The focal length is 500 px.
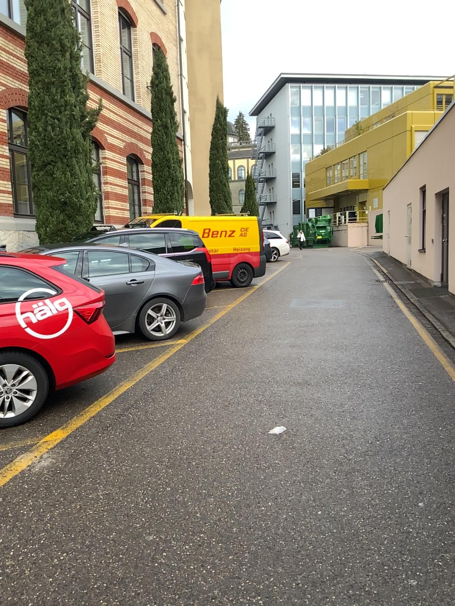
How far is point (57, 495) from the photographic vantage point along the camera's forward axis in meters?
3.04

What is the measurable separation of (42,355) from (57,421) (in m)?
0.56

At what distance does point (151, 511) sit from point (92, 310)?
2200 mm

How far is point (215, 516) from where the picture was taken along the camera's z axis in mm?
2779

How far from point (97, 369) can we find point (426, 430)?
2843 mm

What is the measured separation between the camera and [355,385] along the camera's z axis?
4820mm

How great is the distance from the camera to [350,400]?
14.8 feet

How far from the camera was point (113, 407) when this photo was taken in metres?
4.45

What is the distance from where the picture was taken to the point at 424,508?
2.80 meters

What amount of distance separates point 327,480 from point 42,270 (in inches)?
117

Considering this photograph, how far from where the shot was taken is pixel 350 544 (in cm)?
251

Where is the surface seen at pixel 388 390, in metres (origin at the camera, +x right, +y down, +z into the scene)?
(1.50, 0.87, 4.68)

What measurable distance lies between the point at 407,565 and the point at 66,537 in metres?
1.70

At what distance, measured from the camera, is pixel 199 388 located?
4828 mm

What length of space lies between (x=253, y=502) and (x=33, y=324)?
2.32 meters

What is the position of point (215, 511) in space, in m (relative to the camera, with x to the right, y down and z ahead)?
(-0.06, 1.20, 2.83)

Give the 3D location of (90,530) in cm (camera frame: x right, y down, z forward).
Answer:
(-72, 124, 268)

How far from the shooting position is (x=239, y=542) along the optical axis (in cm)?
255
